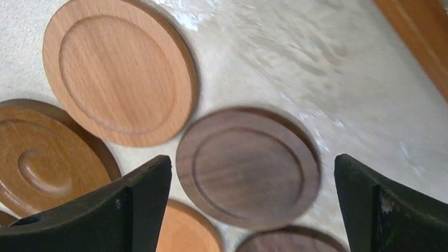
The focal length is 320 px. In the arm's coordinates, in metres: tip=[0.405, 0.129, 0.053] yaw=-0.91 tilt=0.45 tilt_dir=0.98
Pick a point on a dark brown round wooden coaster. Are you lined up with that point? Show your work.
Dark brown round wooden coaster: pixel (248, 167)
Spot straight below the gripper: (260, 130)
Gap right in the picture ≈ -0.008 m
Gap up in the picture ≈ -0.025 m
Picture right, in the arm's axes = (cos(yaw), sin(yaw)) = (cos(-0.91), sin(-0.91)) = (0.614, -0.790)
Picture up, in the arm's axes = (-sin(yaw), cos(yaw)) = (0.790, 0.614)
Move = gap right · picture right + gap up · picture up = -0.008 · (0.614, -0.790) + (-0.025) · (0.790, 0.614) = (-0.025, -0.009) m
Target = tip + move = (0.405, 0.129) + (-0.025, -0.009) = (0.380, 0.120) m
Distance to move = √((-0.025)² + (-0.009)²) = 0.027 m
Lined up (within 0.02 m)? 0.027 ≥ 0.02, so no
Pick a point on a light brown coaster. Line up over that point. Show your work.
Light brown coaster: pixel (117, 68)
Spot straight below the gripper: (260, 130)
Gap right in the picture ≈ -0.080 m
Gap up in the picture ≈ 0.032 m
Picture right, in the arm's axes = (cos(yaw), sin(yaw)) = (cos(-0.91), sin(-0.91)) = (0.614, -0.790)
Picture up, in the arm's axes = (-sin(yaw), cos(yaw)) = (0.790, 0.614)
Move = gap right · picture right + gap up · picture up = -0.080 · (0.614, -0.790) + 0.032 · (0.790, 0.614) = (-0.024, 0.083) m
Target = tip + move = (0.405, 0.129) + (-0.024, 0.083) = (0.381, 0.212) m
Distance to move = √((-0.024)² + 0.083²) = 0.086 m
Lined up to begin with (within 0.02 m)? 0.086 ≥ 0.02, so no
